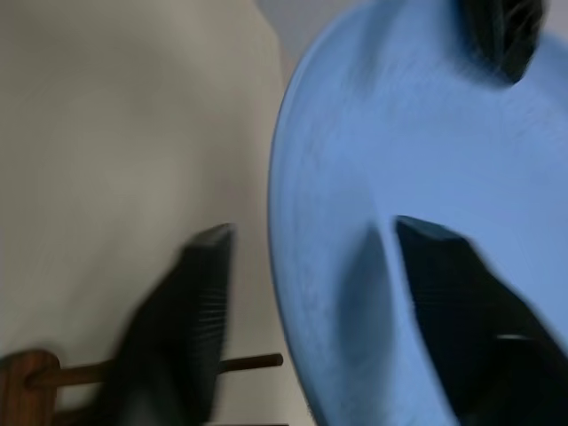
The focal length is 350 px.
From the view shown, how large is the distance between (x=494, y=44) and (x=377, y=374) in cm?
13.7

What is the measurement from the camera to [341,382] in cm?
8.6

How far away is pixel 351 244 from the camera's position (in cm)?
10.6

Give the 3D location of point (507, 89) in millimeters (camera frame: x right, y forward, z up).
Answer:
(102, 155, 56)

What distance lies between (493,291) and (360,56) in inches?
3.27

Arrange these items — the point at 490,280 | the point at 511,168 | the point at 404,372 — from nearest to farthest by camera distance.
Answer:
the point at 490,280 → the point at 404,372 → the point at 511,168

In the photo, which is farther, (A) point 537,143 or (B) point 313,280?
(A) point 537,143

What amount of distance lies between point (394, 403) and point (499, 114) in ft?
0.436

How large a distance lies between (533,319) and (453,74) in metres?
0.113

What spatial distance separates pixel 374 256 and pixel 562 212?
106mm

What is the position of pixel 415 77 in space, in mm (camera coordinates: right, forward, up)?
(53, 135, 53)

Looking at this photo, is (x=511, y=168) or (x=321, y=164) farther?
(x=511, y=168)

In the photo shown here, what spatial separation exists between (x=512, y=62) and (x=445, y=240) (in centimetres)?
11.7

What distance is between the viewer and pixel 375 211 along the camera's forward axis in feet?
0.377

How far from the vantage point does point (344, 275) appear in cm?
10.1

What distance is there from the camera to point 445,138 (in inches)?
5.57

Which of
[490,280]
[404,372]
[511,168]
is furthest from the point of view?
[511,168]

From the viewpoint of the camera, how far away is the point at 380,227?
0.113m

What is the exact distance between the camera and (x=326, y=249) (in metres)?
0.100

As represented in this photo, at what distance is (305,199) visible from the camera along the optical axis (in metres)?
0.097

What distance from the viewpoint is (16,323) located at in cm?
17.9

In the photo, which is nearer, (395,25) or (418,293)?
(418,293)

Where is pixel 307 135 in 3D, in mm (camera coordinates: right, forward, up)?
(8, 100, 22)
